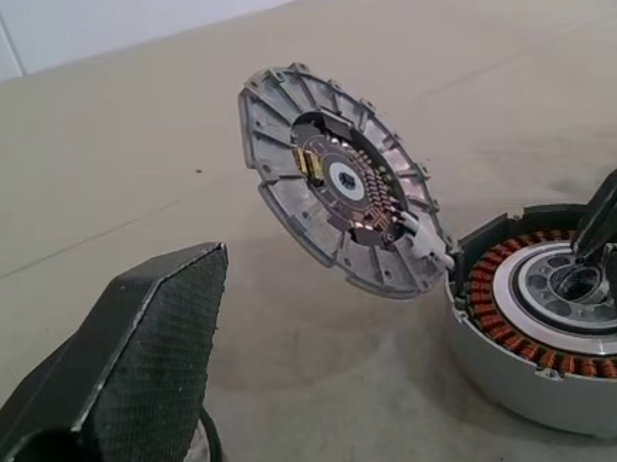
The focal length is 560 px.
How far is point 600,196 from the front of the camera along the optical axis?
0.180m

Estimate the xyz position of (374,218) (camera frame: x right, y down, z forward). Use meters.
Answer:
(0.021, -0.004, 0.177)

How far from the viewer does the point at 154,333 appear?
0.073 m

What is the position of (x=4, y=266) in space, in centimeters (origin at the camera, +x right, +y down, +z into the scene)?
(-14.4, 1.7, 27.9)

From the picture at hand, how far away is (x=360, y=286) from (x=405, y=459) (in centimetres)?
5.2

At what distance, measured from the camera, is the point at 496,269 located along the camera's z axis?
184 mm

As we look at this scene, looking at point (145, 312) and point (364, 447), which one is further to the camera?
point (364, 447)

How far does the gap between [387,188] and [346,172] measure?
15 mm

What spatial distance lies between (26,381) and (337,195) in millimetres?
120

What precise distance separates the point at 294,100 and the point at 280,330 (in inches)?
3.51

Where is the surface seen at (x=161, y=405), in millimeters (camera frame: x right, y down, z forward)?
(-19, 23, 75)

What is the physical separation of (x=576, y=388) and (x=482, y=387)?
0.113 feet

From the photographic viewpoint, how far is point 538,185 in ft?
0.905

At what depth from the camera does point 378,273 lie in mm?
168

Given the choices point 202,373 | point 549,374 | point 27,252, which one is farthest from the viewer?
point 27,252

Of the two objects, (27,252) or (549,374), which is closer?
(549,374)

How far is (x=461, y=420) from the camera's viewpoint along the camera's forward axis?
0.552 feet

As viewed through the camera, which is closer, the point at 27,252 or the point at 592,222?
the point at 592,222

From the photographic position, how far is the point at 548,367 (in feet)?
0.482

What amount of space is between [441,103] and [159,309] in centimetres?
33.8

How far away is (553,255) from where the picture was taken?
7.14 inches

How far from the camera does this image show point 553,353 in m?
0.151

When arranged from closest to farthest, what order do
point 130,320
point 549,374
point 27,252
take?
point 130,320 → point 549,374 → point 27,252
